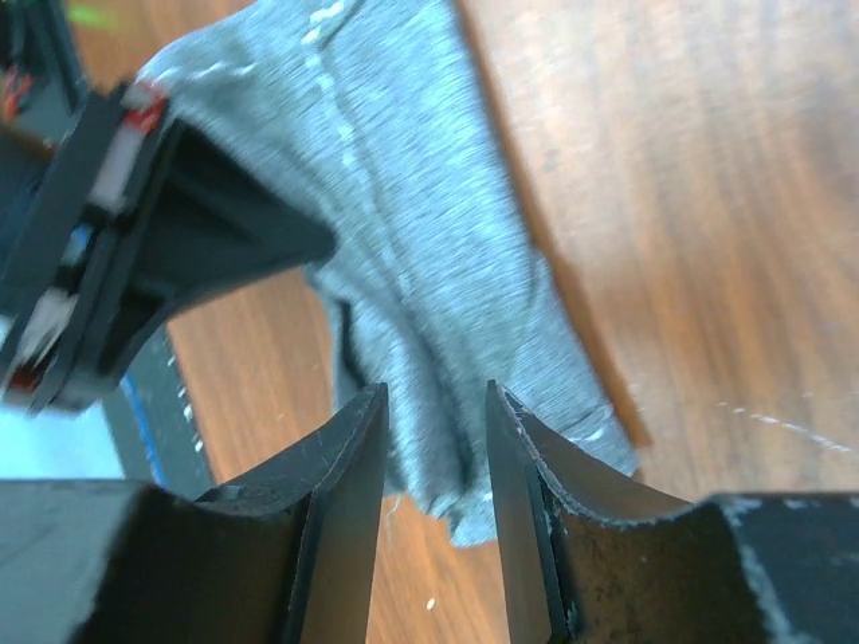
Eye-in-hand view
Q1. Along the approach direction, how far is the cloth at (346, 101) past the fingertips? Roughly is fine.
A1. Estimated 14 centimetres.

Q2. Which way must you shift to be aligned with the cloth at (346, 101): left or right?
A2. My answer: left.

